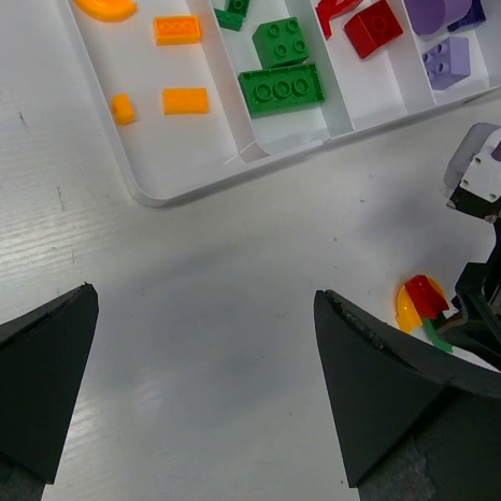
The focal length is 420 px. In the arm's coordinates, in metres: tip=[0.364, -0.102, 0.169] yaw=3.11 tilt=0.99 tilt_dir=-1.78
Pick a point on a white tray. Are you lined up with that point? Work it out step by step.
White tray: at (173, 157)
Going straight down, the gripper lands at: (157, 288)
Gap right in the image ~ 0.009 m
Gap up in the image ~ 0.095 m
Image right, in the arm's axes = (cos(yaw), sin(yaw)) = (cos(3.11), sin(3.11)) = (-1.000, 0.032)
Image up, in the arm's axes = (-sin(yaw), cos(yaw)) = (-0.032, -1.000)
Move = gap right * image right + gap up * image up = 0.009 * (-1.000, 0.032) + 0.095 * (-0.032, -1.000) = (-0.012, -0.095) m
Target = tip + move = (0.364, -0.102) + (-0.012, -0.095) = (0.352, -0.197) m
Length of the move = sqrt((-0.012)**2 + (-0.095)**2) = 0.096 m
Lined up (within 0.02 m)? 0.096 >= 0.02, so no
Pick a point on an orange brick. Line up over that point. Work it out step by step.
Orange brick: at (177, 28)
Going straight down, the gripper lands at: (157, 288)
Gap right in the image ~ 0.008 m
Gap up in the image ~ 0.188 m
Image right, in the arm's axes = (cos(yaw), sin(yaw)) = (cos(3.11), sin(3.11)) = (-1.000, 0.032)
Image up, in the arm's axes = (-sin(yaw), cos(yaw)) = (-0.032, -1.000)
Move = gap right * image right + gap up * image up = 0.008 * (-1.000, 0.032) + 0.188 * (-0.032, -1.000) = (-0.014, -0.188) m
Target = tip + move = (0.364, -0.102) + (-0.014, -0.188) = (0.350, -0.290) m
Length of the move = sqrt((-0.014)**2 + (-0.188)**2) = 0.189 m
Lined up before moving (within 0.02 m)? 0.189 >= 0.02, so no
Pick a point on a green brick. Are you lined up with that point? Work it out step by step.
Green brick: at (290, 87)
Going straight down, the gripper lands at: (157, 288)
Gap right in the image ~ 0.097 m
Gap up in the image ~ 0.155 m
Image right, in the arm's axes = (cos(yaw), sin(yaw)) = (cos(3.11), sin(3.11)) = (-1.000, 0.032)
Image up, in the arm's axes = (-sin(yaw), cos(yaw)) = (-0.032, -1.000)
Move = gap right * image right + gap up * image up = 0.097 * (-1.000, 0.032) + 0.155 * (-0.032, -1.000) = (-0.102, -0.152) m
Target = tip + move = (0.364, -0.102) + (-0.102, -0.152) = (0.262, -0.254) m
Length of the move = sqrt((-0.102)**2 + (-0.152)**2) = 0.183 m
Lined up (within 0.02 m)? 0.183 >= 0.02, so no
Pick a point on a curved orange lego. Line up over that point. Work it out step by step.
Curved orange lego: at (101, 5)
Going straight down, the gripper lands at: (157, 288)
Gap right in the image ~ -0.046 m
Gap up in the image ~ 0.197 m
Image right, in the arm's axes = (cos(yaw), sin(yaw)) = (cos(3.11), sin(3.11)) = (-1.000, 0.032)
Image up, in the arm's axes = (-sin(yaw), cos(yaw)) = (-0.032, -1.000)
Move = gap right * image right + gap up * image up = -0.046 * (-1.000, 0.032) + 0.197 * (-0.032, -1.000) = (0.040, -0.198) m
Target = tip + move = (0.364, -0.102) + (0.040, -0.198) = (0.404, -0.300) m
Length of the move = sqrt(0.040**2 + (-0.198)**2) = 0.202 m
Lined up before moving (within 0.02 m)? 0.202 >= 0.02, so no
